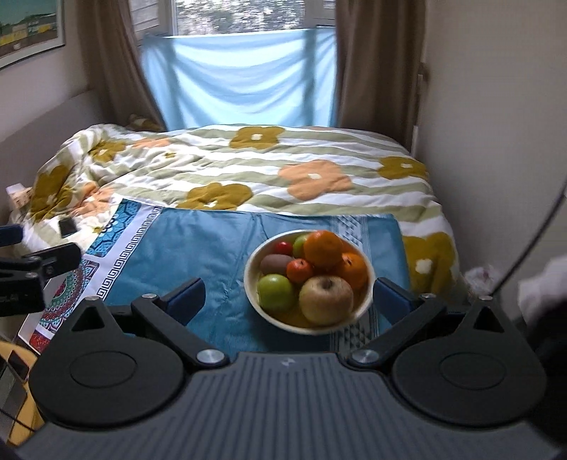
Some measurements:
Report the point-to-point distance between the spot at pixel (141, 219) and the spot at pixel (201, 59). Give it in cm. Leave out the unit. 138.6
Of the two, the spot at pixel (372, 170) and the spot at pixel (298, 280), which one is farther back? spot at pixel (372, 170)
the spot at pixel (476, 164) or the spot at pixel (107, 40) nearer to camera spot at pixel (476, 164)
